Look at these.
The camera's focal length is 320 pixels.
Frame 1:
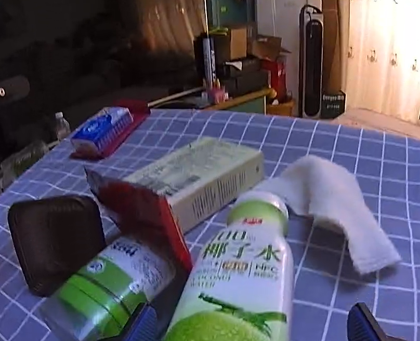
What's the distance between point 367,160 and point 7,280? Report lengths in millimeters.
357 mm
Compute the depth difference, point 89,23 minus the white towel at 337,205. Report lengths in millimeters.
1213 mm
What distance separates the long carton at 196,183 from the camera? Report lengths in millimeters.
248 mm
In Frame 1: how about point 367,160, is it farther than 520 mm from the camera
No
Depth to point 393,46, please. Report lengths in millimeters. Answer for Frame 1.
2145 mm
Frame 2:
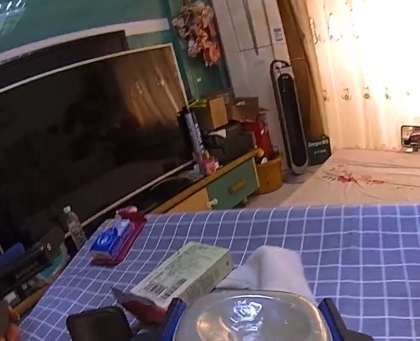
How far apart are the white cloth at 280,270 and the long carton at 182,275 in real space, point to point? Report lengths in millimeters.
120 mm
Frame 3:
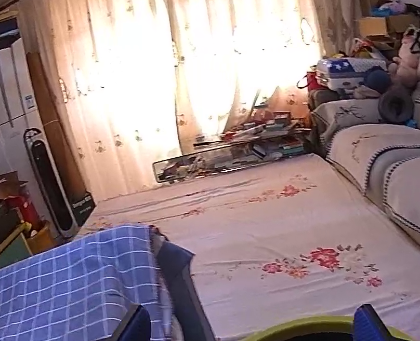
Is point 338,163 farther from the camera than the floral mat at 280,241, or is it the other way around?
Point 338,163
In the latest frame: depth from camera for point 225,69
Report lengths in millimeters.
2630 mm
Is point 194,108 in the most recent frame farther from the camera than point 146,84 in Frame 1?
Yes
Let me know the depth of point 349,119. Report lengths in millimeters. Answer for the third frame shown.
1855 mm
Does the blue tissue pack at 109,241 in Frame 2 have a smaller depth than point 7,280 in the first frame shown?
No
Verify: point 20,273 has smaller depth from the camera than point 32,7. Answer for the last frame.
Yes
